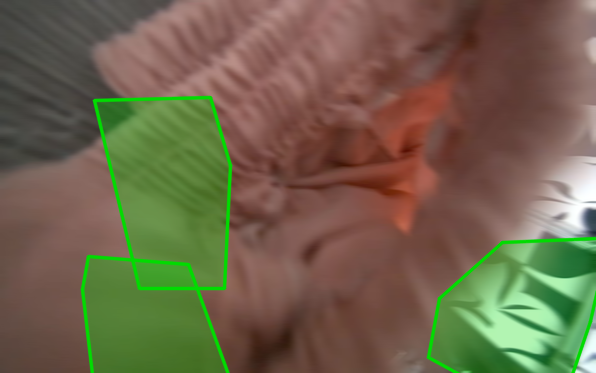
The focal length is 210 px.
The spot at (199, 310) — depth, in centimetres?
Roughly 8.1 centimeters.

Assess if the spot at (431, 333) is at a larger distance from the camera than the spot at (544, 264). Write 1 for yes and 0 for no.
0

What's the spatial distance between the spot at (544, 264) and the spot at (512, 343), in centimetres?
The distance is about 24.8 centimeters.

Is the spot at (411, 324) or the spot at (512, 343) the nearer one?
It looks like the spot at (411, 324) is nearer.

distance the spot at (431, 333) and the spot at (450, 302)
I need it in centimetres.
Approximately 2.3 centimeters.

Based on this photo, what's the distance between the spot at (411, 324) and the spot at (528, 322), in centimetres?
My estimate is 88.4 centimeters.

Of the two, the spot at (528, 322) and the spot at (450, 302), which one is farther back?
the spot at (528, 322)

